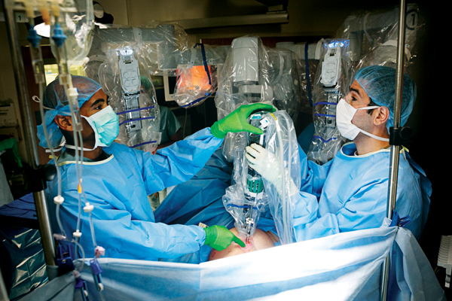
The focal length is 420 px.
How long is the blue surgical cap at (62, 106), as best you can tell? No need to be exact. 24 cm.
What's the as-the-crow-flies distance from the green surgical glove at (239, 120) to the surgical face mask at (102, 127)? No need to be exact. 43 cm.
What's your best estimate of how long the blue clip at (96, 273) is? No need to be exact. 7 cm.
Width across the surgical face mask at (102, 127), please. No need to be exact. 14 cm.
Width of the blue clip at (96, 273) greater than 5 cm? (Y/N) N.
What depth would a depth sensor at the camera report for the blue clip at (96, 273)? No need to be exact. 98 cm.
